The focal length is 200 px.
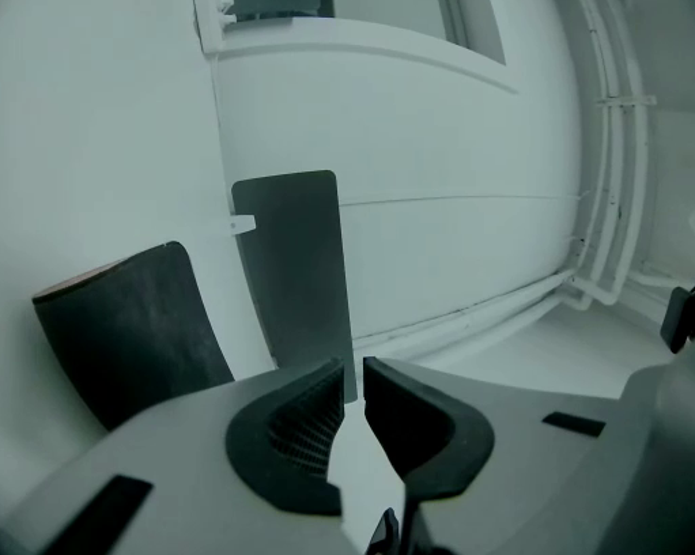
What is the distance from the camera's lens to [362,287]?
0.748m

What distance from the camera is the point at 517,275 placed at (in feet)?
3.122

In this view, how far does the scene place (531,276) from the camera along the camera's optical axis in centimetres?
99.4

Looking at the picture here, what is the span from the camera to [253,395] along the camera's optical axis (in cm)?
6.6

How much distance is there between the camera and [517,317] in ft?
3.392

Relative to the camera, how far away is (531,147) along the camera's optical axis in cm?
72.4

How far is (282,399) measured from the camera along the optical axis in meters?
0.067

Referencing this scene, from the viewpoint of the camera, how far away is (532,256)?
0.946 m

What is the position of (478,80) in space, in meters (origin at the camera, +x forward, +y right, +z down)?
(0.567, 0.577, -0.850)

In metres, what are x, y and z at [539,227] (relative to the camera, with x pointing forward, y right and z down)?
(0.900, 1.109, -0.261)

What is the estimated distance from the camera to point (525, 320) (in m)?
1.012
